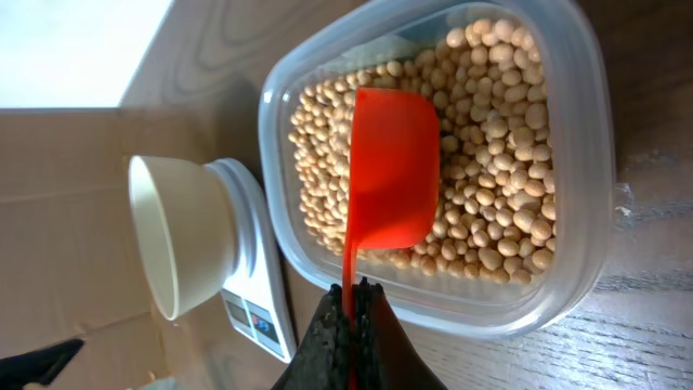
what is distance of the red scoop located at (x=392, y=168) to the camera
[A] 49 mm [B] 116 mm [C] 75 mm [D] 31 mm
[B]

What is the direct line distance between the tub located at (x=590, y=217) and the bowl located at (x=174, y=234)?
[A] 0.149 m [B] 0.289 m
[B]

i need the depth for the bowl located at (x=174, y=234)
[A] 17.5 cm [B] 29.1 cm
[B]

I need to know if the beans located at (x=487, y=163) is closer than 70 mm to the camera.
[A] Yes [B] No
[B]

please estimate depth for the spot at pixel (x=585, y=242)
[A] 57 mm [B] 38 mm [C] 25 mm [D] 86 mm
[D]

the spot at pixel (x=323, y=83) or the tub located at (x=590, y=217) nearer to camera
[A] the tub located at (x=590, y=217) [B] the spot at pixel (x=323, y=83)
[A]

